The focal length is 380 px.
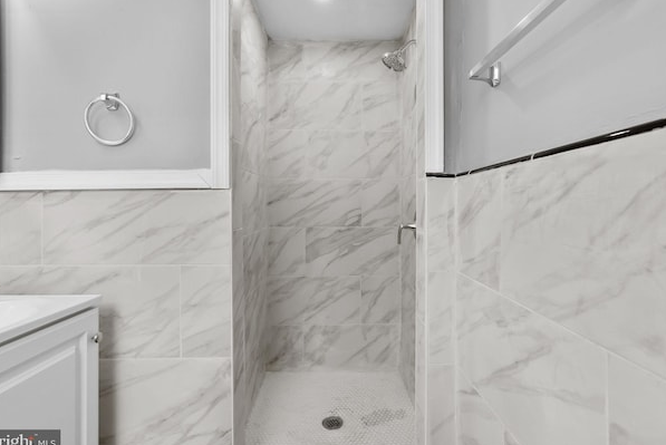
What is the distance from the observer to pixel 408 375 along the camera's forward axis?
7.50ft

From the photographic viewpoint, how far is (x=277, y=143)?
259cm

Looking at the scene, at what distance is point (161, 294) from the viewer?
4.56 ft

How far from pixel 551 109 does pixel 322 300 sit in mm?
2083

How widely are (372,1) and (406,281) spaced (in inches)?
64.3

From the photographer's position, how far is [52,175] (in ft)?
4.53

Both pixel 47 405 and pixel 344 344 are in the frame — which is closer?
pixel 47 405

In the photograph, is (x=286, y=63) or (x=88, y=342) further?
(x=286, y=63)

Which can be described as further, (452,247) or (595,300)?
(452,247)

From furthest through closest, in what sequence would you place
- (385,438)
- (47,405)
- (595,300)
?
(385,438) → (47,405) → (595,300)

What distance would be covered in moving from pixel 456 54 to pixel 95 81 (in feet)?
4.16

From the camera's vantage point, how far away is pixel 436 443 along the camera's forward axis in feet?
4.33

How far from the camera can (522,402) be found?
33.4 inches

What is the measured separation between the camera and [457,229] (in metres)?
1.26

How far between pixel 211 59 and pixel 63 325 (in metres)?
0.96

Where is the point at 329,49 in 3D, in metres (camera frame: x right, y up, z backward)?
(-0.02, 1.17, -2.58)

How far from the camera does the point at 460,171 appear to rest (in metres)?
1.26

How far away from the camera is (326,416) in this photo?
2079 millimetres

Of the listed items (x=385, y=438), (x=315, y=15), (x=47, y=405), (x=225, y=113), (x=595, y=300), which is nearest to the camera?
(x=595, y=300)

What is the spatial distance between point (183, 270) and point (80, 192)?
0.46 m

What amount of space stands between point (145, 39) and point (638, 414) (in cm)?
166

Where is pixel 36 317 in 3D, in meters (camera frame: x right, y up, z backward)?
(-0.78, -0.25, -1.03)

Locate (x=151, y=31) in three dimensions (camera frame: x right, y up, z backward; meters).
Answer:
(-0.65, 0.68, -1.37)
